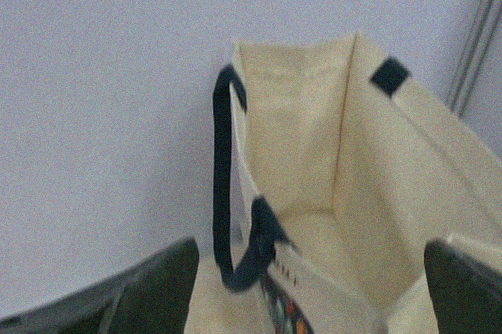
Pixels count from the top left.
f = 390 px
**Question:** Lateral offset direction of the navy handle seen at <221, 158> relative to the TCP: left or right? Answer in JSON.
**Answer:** {"answer": "left"}

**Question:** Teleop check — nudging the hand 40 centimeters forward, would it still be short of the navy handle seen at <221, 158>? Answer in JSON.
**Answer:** {"answer": false}

